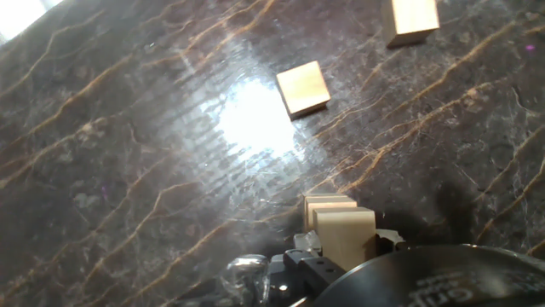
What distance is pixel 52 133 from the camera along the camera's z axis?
11.68 inches

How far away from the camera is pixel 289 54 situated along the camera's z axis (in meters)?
0.300

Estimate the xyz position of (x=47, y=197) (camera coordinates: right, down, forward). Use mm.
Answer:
(-176, 31, 295)

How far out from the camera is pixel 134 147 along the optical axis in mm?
297

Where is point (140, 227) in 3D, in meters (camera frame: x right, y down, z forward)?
(-0.105, 0.054, 0.295)

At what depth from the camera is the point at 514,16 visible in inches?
11.84

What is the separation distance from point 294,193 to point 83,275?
0.171 metres

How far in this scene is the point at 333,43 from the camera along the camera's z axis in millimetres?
300

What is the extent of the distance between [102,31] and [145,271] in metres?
0.187

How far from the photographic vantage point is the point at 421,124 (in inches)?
11.74

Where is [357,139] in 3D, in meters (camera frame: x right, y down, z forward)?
(0.061, -0.013, 0.298)

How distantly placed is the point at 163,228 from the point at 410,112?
0.210m

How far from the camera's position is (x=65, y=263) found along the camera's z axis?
0.962 feet

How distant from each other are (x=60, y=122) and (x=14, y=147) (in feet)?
0.131

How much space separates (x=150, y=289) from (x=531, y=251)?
0.958 ft

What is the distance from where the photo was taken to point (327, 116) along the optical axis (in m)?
0.298

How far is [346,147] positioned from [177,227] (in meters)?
0.143

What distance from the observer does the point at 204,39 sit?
299mm
